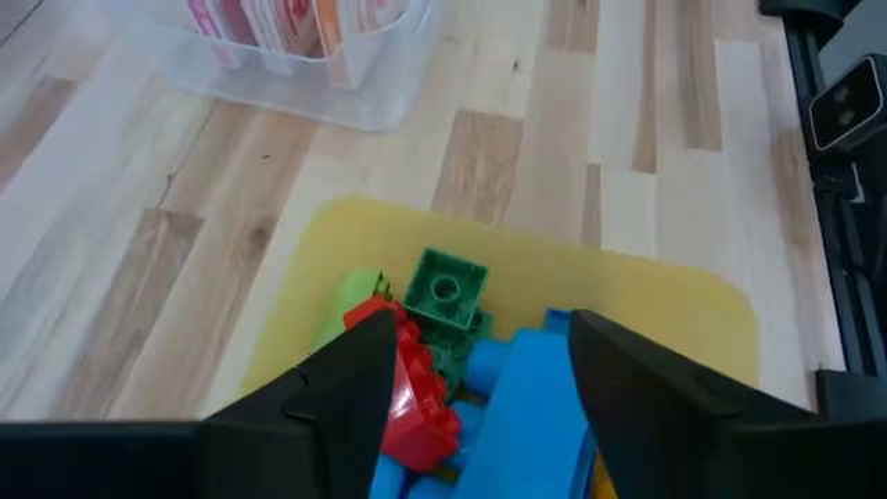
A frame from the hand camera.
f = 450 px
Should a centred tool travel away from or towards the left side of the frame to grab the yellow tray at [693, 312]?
away from
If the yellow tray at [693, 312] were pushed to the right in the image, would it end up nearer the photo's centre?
no
